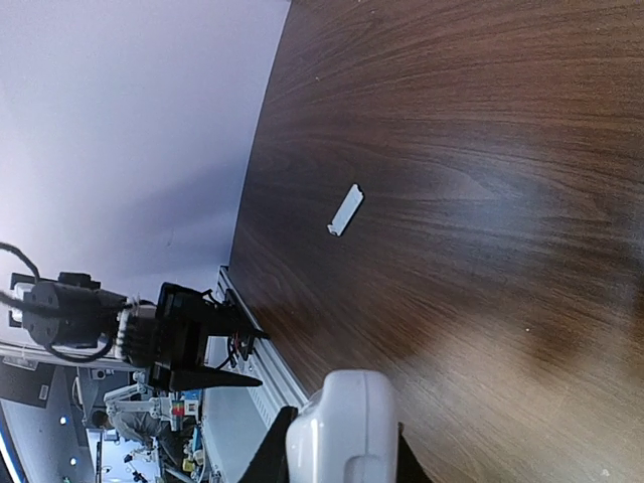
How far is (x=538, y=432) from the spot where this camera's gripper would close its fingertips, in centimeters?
15.4

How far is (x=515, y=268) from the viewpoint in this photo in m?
0.193

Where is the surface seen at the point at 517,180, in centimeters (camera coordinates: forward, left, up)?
(19.7, -12.5, 3.8)

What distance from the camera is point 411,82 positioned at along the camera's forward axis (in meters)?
0.299

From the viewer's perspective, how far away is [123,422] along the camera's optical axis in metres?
2.613

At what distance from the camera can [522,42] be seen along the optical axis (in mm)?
192

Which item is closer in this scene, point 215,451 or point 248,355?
point 248,355

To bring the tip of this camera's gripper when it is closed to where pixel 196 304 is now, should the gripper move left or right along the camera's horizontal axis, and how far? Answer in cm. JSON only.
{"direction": "left", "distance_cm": 11.6}

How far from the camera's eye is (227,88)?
2.348 ft

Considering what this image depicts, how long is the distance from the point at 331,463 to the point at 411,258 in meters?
0.237

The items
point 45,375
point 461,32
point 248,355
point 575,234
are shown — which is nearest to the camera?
point 575,234

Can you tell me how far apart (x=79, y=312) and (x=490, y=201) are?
0.341m

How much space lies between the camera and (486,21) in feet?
0.720

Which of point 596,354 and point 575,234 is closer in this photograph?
point 596,354

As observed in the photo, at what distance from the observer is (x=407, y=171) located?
29.4cm

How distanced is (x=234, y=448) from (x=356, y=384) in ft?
2.397

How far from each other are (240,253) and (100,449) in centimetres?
419.8

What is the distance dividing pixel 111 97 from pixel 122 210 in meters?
0.259

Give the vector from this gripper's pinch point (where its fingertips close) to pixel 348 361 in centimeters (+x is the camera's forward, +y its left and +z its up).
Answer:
(24.1, -2.1, -7.0)

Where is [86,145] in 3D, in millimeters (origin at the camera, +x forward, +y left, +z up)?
(603, 529, 207)

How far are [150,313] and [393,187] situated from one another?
247 mm

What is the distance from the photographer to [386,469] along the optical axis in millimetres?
58

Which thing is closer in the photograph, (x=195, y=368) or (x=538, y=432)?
(x=538, y=432)

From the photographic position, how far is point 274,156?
0.598 metres

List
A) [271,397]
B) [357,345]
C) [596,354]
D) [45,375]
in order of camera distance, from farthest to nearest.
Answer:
[45,375] → [271,397] → [357,345] → [596,354]

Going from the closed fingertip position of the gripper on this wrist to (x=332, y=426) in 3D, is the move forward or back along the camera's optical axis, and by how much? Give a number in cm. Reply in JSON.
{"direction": "back", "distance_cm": 3.9}

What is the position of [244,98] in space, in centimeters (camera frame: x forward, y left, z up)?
(73.8, 19.4, 33.0)
